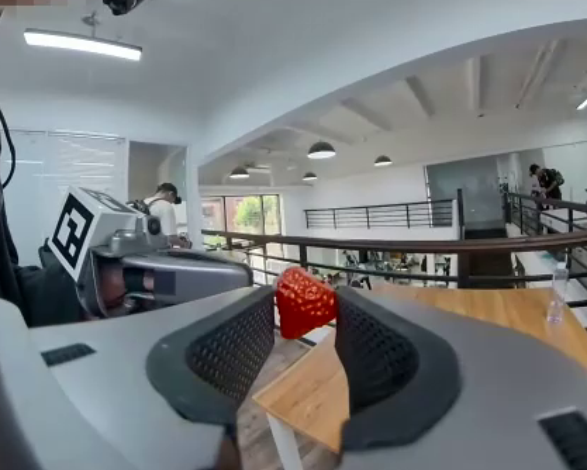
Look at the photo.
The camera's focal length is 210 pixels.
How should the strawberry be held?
Grip it gently so that it isn't crushed or bruised.
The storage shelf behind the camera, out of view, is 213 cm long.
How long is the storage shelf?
The storage shelf is 213 cm long.
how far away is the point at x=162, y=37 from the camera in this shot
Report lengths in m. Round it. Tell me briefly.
1.6 m or so.
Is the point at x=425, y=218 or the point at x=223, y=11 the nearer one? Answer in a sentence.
That would be the point at x=223, y=11.
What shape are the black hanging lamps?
Dome-shaped.
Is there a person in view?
Yes, there is.
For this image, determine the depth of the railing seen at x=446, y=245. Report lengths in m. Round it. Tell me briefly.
Roughly 1.0 m from the viewpoint.
